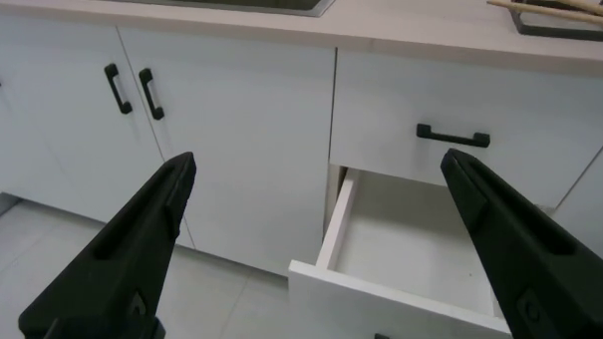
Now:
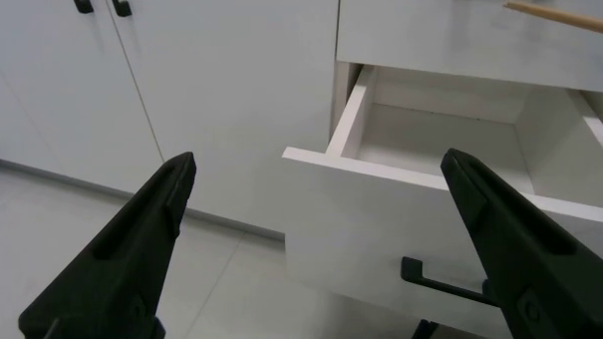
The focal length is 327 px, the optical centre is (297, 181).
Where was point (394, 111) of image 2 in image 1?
[379, 179]
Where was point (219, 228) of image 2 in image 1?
[229, 266]
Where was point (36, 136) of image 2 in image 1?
[70, 188]
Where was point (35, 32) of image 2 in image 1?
[80, 118]
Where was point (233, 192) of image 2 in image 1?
[243, 244]
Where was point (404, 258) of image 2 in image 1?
[375, 336]
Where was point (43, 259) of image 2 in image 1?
hidden
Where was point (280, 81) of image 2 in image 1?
[285, 172]
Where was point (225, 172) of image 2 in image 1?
[237, 229]
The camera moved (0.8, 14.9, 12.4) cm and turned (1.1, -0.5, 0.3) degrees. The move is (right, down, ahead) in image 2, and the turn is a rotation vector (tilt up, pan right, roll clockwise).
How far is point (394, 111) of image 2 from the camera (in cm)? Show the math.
In image 1: (379, 179)
Lens distortion: small
With the camera's turn undone = (379, 179) rotated by (-1.1, 0.5, -0.3) degrees = (382, 185)
Shift in y = 185 - 111 = 74 px
Pixels from centre = 185 - 181 = 4 px
Depth = (focal length · move down - pixels from centre · move ahead) / shift = (327 · 14.9 - 4 · 12.4) / 74 = (4872.3 - 49.6) / 74 = 4822.7 / 74 = 65.2 cm
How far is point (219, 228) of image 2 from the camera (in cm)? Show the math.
In image 1: (229, 266)
Lens distortion: small
With the camera's turn undone = (229, 266) rotated by (-1.1, 0.5, -0.3) degrees = (232, 273)
Shift in y = 273 - 228 = 45 px
Pixels from centre = 273 - 181 = 92 px
Depth = (focal length · move down - pixels from centre · move ahead) / shift = (327 · 14.9 - 92 · 12.4) / 45 = (4872.3 - 1140.8) / 45 = 3731.5 / 45 = 82.9 cm
